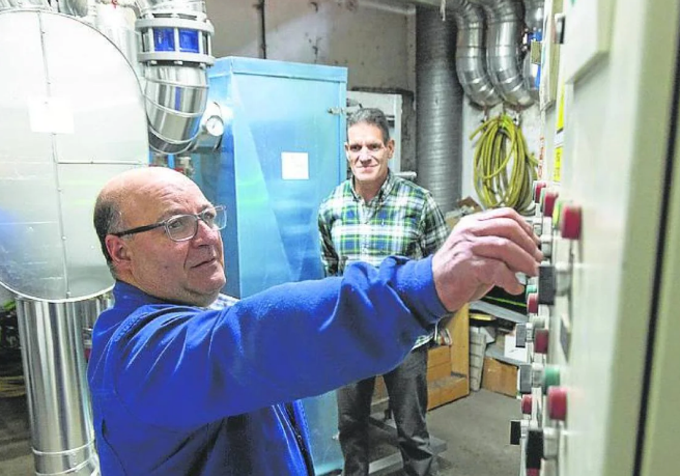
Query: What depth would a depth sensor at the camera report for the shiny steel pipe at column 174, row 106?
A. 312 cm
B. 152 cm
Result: A
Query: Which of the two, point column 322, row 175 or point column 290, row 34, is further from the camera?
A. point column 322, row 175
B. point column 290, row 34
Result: B
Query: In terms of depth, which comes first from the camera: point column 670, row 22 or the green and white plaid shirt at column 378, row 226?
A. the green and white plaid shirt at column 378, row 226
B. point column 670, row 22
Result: B
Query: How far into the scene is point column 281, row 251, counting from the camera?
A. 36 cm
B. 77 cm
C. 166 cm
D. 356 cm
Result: D
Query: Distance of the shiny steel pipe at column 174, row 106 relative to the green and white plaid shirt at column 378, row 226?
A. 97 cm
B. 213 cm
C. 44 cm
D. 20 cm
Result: A
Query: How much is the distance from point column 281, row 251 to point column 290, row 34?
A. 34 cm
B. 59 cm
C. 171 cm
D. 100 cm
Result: C
